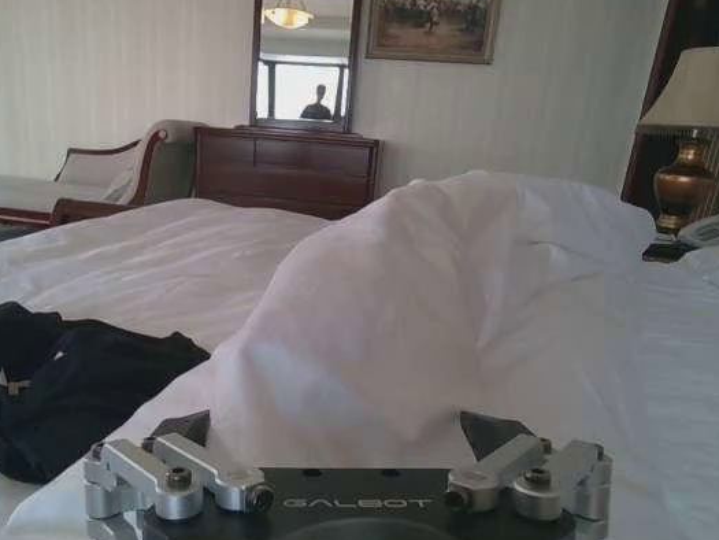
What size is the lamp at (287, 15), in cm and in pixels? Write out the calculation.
Physical size ~ 21.8 cm
Endpoints: (277, 25), (303, 1)
Size in the image = sqrt((303 - 277)**2 + (25 - 1)**2) = 35 px
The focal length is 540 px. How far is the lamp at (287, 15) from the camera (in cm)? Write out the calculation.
Depth = focal length * physical size / size in the image = 540 * 21.8 / 35 = 336.3 cm
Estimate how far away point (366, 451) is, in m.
0.205
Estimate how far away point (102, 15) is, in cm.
363.5
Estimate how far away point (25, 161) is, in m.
4.045
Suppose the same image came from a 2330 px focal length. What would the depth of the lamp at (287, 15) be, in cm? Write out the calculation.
Depth = focal length * physical size / size in the image = 2330 * 21.8 / 35 = 1451.3 cm
